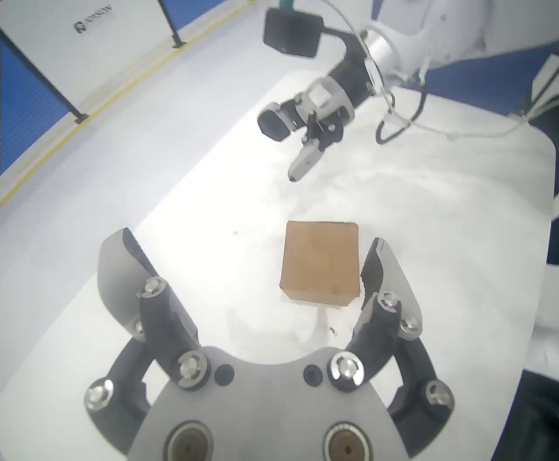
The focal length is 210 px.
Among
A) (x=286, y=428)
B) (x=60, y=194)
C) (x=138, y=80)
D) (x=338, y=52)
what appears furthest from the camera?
(x=138, y=80)

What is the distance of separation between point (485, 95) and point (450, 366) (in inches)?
19.99

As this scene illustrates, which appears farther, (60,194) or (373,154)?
(60,194)

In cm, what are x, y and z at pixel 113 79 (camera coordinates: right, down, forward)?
(-176.9, -169.5, 218.8)

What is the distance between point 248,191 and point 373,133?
268 mm

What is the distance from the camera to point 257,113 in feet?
1.62

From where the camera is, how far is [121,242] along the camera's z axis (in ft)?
0.29

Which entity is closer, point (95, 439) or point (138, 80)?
point (95, 439)

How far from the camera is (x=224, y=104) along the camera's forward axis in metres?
1.75

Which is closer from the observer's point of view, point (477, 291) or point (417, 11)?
point (417, 11)

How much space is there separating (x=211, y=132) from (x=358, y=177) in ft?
5.12

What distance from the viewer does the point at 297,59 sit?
6.109ft

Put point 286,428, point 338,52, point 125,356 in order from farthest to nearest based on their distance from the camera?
1. point 338,52
2. point 125,356
3. point 286,428

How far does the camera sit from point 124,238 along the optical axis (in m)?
0.09

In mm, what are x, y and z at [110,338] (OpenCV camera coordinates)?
(-250, 167, 310)

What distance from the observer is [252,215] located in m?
0.36

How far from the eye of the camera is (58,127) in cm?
201.4

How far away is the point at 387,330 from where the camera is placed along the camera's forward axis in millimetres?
71

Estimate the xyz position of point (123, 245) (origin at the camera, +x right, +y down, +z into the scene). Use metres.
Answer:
(-0.064, 0.006, 0.088)

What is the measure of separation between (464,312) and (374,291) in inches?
10.07

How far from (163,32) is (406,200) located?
336.9 cm

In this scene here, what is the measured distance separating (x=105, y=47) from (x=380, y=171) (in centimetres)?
309.0

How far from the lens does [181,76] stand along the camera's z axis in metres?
2.13
